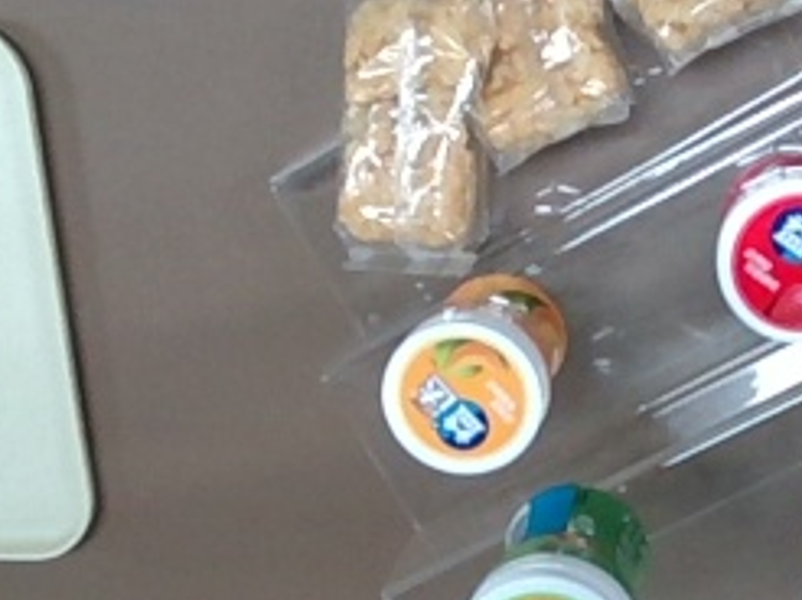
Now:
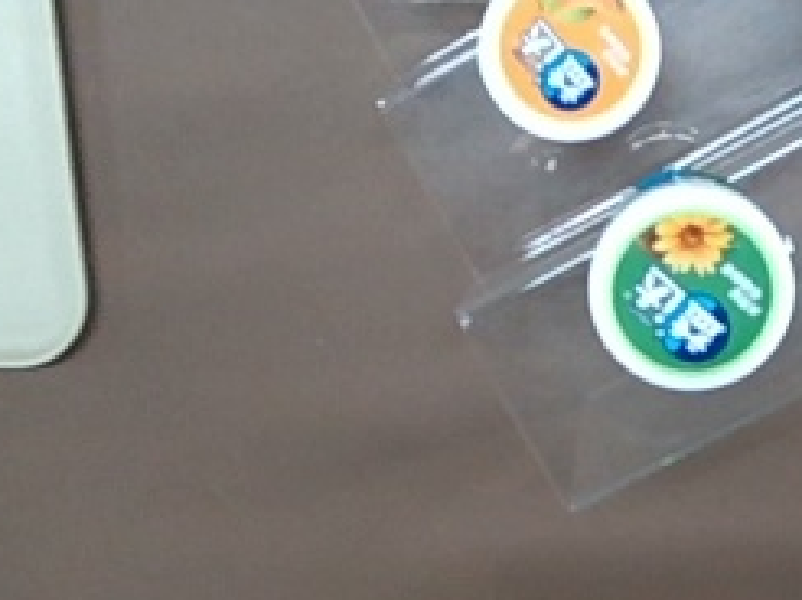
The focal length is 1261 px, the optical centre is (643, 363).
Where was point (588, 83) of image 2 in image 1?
[479, 427]
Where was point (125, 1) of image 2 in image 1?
[118, 242]
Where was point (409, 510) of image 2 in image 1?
out of view
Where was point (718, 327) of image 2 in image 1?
out of view
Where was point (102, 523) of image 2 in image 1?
out of view
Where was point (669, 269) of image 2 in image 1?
out of view
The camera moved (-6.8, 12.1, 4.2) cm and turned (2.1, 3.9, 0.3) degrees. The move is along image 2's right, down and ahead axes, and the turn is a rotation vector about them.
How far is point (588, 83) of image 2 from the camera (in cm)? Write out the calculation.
Same point in image 1: (479, 427)
Lens distortion: small
Without the rotation = (479, 427) rotated by (-2.1, -3.9, -0.3) degrees = (391, 476)
Shift in y = 476 - 83 = 393 px
Pixels from centre = 476 - 363 = 113 px
Depth = (focal length × move down - pixels from centre × move ahead) / shift = (1261 × 12.1 - 113 × 4.2) / 393 = (15258.1 - 474.6) / 393 = 14783.5 / 393 = 37.6 cm
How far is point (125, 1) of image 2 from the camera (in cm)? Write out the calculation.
Same point in image 1: (118, 242)
Lens distortion: small
Without the rotation = (118, 242) rotated by (-2.1, -3.9, -0.3) degrees = (15, 288)
Shift in y = 288 - 1 = 287 px
Pixels from centre = 288 - 363 = -75 px
Depth = (focal length × move down - pixels from centre × move ahead) / shift = (1261 × 12.1 - (-75) × 4.2) / 287 = (15258.1 - (-315)) / 287 = 15573.1 / 287 = 54.3 cm
